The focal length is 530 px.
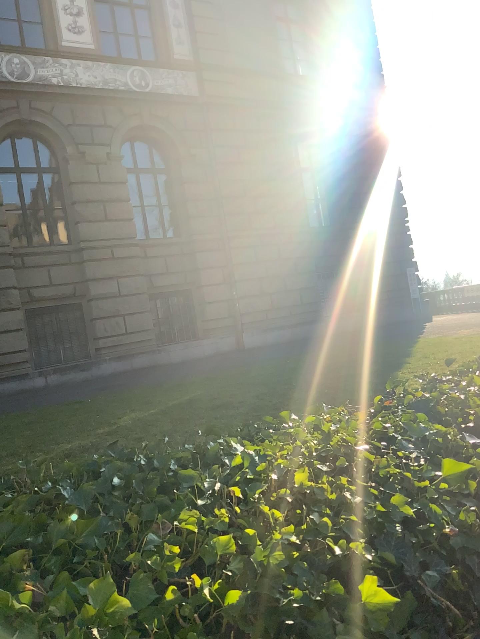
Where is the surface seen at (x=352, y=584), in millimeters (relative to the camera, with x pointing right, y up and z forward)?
(182, -435, 849)

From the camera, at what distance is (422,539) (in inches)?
36.7

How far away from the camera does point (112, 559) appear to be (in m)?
0.84

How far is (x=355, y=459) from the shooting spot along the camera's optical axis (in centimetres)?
117

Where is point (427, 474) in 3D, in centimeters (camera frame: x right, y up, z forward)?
(39, -34, 110)

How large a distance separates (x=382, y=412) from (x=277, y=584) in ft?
2.71

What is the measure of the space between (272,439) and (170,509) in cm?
39

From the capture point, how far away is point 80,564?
829 mm

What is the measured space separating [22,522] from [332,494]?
1.86 ft

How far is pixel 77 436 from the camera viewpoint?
4.73 meters

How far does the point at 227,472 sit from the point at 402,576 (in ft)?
1.28

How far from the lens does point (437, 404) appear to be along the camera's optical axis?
156 cm

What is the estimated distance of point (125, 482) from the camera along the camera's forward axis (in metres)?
1.04

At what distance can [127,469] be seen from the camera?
1.10 m

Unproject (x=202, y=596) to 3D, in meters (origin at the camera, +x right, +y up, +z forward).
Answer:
(-0.05, -0.41, 0.77)

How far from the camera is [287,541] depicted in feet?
2.84
